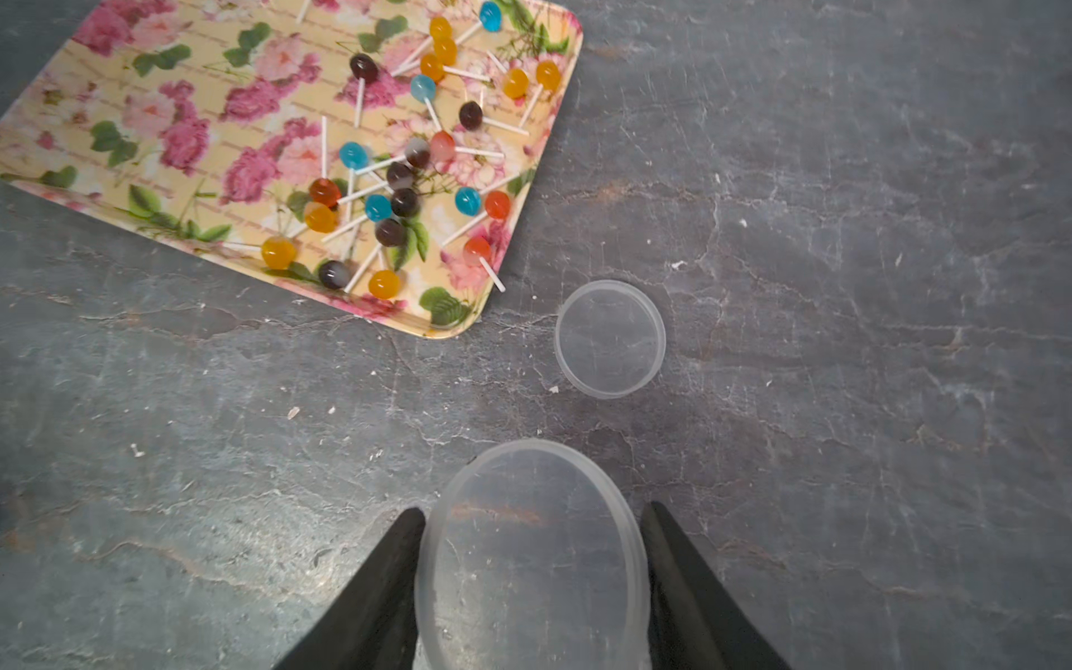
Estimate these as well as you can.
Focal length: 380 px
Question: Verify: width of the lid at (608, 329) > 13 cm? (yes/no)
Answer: no

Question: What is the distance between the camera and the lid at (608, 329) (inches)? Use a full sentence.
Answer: The lid at (608, 329) lies at roughly 7.7 in from the camera.

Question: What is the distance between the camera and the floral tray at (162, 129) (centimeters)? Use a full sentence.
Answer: From where the picture was taken, the floral tray at (162, 129) is about 22.7 cm away.

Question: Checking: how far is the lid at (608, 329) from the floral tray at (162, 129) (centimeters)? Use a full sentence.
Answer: The distance of the lid at (608, 329) from the floral tray at (162, 129) is about 28.9 cm.

